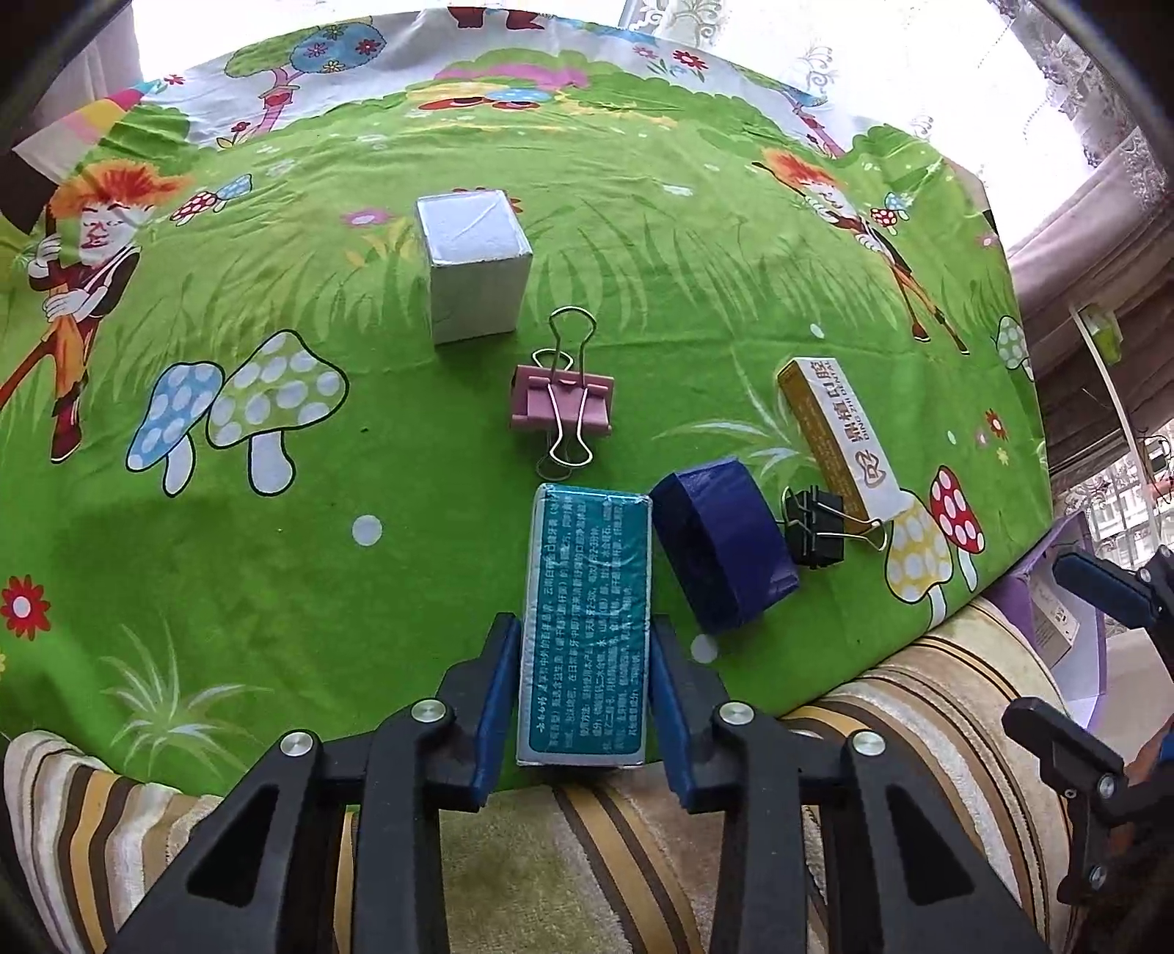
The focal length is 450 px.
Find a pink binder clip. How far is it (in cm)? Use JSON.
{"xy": [560, 402], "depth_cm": 13.4}
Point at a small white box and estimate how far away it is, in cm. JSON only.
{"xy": [475, 240], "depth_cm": 12.4}
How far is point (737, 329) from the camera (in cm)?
18.9
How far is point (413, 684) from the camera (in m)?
0.115
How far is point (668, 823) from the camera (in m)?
0.090
